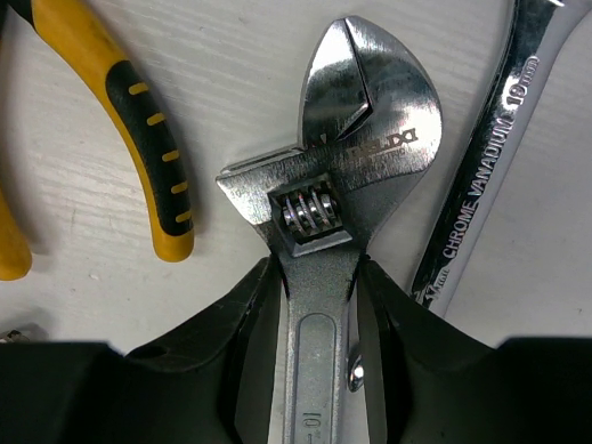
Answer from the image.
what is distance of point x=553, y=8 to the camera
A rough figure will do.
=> 116 millimetres.
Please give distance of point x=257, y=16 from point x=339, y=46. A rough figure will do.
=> 26 millimetres.
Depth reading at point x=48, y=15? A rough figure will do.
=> 115 millimetres.
